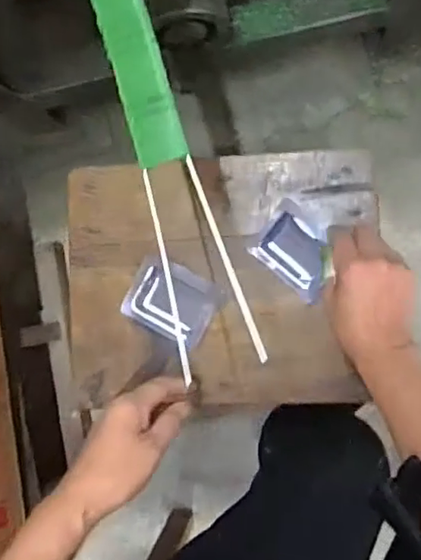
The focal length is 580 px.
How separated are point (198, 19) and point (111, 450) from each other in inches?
23.00

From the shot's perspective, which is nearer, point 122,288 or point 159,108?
point 159,108

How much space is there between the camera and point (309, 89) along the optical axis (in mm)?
1029

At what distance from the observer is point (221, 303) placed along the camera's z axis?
576 millimetres

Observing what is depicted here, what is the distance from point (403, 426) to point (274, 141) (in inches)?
28.47

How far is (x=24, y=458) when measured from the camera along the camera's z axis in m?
0.87

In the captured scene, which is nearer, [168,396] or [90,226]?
[168,396]

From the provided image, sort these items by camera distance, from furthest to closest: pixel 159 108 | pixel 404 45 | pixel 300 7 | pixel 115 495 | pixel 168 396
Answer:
pixel 404 45 → pixel 300 7 → pixel 168 396 → pixel 115 495 → pixel 159 108

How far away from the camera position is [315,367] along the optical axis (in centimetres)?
55.8

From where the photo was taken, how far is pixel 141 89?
39.3 centimetres

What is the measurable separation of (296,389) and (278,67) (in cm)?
66.9

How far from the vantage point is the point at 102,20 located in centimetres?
39.9

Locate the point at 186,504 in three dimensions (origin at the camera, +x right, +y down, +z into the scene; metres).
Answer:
(-0.039, 0.391, 1.057)

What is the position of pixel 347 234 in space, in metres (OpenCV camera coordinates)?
(0.119, -0.040, 0.492)

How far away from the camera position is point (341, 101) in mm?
1025

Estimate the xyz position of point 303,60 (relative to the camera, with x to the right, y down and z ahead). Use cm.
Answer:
(16.6, -39.4, 99.9)

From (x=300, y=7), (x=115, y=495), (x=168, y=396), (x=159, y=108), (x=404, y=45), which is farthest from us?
(x=404, y=45)

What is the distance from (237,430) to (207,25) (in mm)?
696

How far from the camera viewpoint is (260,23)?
86.4 cm

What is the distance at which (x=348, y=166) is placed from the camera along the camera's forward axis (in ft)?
1.88

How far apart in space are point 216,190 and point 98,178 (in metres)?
0.13

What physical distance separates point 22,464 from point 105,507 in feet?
1.53

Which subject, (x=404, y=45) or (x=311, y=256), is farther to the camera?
(x=404, y=45)
